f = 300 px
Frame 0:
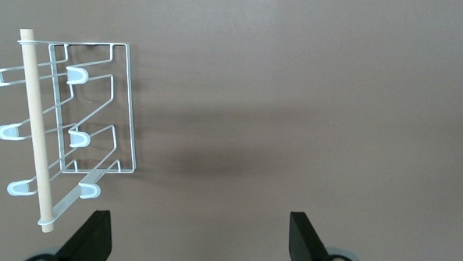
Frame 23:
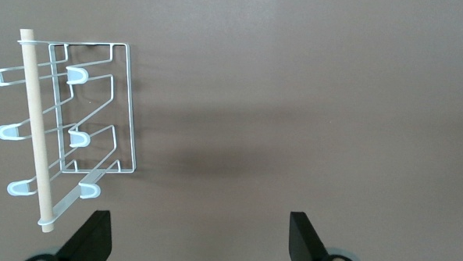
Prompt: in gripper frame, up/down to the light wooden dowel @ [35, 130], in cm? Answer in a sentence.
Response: In tool coordinates, the vertical delta from the gripper's pointing axis to the light wooden dowel @ [35, 130] is 1.1 cm up.

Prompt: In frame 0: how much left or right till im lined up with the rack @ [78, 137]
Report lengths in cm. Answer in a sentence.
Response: The off-center distance of the rack @ [78, 137] from the gripper centerline is 16.8 cm left.

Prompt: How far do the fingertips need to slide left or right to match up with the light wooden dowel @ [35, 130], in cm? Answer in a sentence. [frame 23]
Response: The lateral shift required before the jaws line up with the light wooden dowel @ [35, 130] is 21.0 cm left.

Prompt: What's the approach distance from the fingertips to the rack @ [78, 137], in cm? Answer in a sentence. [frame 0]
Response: For the fingertips to be even with the rack @ [78, 137], the arm must advance 21.2 cm.

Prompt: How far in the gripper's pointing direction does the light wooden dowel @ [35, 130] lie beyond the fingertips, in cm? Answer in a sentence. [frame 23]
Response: The remaining forward travel before the fingers are even with the light wooden dowel @ [35, 130] is 19.2 cm.

